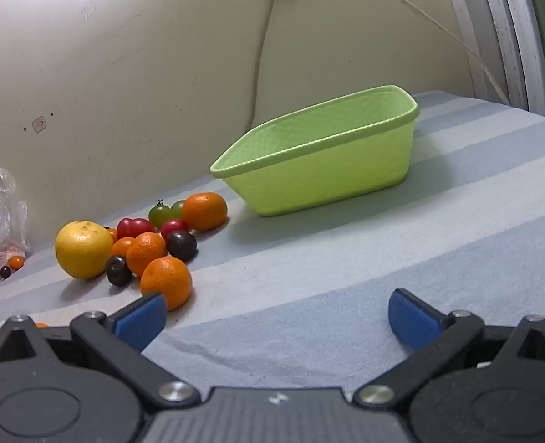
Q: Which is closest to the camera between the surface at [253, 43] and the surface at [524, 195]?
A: surface at [524, 195]
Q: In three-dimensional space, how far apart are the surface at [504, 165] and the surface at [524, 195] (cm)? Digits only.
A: 4.6
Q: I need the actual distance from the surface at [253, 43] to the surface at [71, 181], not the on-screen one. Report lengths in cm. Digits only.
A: 41.3
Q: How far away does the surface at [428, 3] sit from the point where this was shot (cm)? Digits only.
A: 42.1
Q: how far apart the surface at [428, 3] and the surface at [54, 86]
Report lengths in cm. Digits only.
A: 65.6
